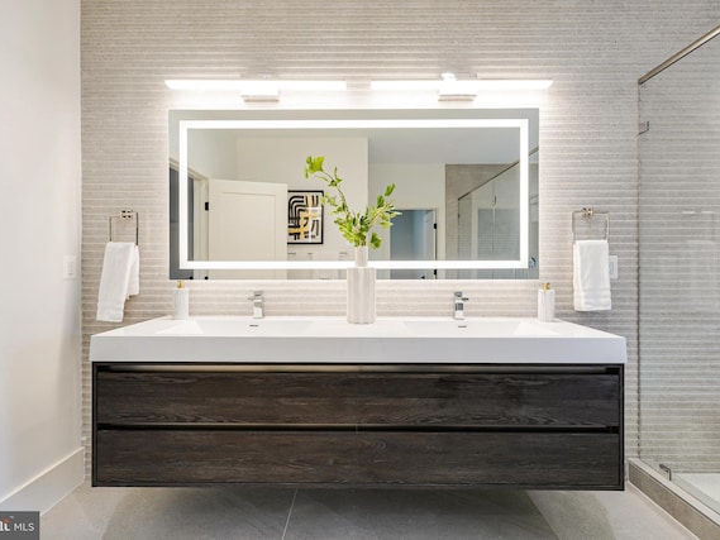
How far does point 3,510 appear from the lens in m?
1.72

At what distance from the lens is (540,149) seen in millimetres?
2215

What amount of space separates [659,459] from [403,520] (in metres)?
1.19

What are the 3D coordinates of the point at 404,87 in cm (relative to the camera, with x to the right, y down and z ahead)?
(21, -86, 221)

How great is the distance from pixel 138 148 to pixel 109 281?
0.64m

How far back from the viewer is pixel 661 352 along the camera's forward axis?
215 centimetres

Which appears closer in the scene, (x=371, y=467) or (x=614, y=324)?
(x=371, y=467)

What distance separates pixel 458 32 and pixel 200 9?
1213 mm

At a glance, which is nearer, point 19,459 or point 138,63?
point 19,459

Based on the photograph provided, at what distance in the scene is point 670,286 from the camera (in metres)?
2.10

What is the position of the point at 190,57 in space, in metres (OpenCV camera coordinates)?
(-0.80, -1.00, 2.21)

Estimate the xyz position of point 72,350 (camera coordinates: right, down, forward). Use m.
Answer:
(-1.33, 0.37, 2.17)

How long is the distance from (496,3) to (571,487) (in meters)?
2.07

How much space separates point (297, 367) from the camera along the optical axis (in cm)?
162

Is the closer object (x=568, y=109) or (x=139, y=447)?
(x=139, y=447)

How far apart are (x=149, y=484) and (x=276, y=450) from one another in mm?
454

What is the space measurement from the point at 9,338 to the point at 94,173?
84 cm

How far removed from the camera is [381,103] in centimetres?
223

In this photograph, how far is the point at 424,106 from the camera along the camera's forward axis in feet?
7.31

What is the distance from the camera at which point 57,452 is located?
2.05m

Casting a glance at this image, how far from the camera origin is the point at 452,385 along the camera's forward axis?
5.30 ft
